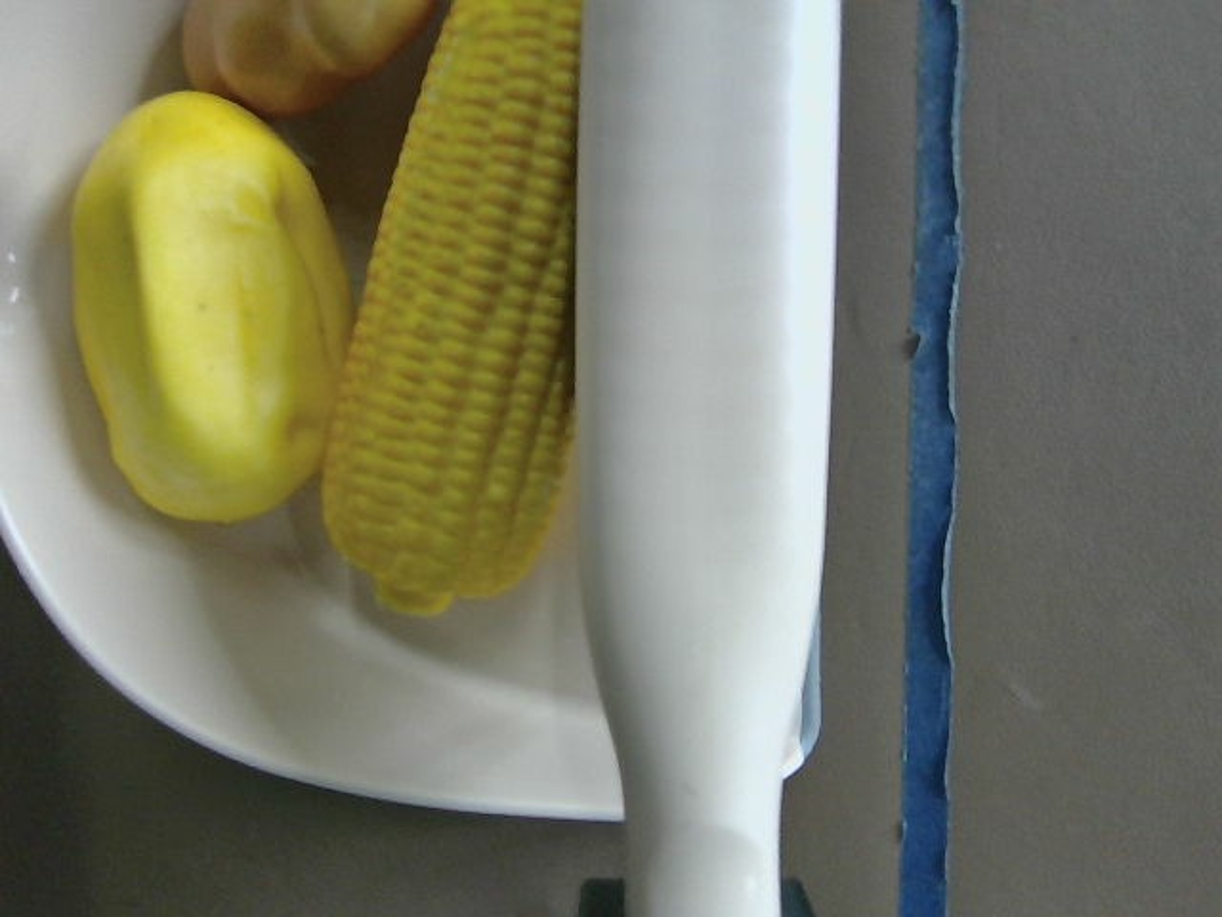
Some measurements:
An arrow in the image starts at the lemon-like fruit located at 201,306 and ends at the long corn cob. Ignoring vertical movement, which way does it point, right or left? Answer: Right
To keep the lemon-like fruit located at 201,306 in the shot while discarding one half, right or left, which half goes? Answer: Right
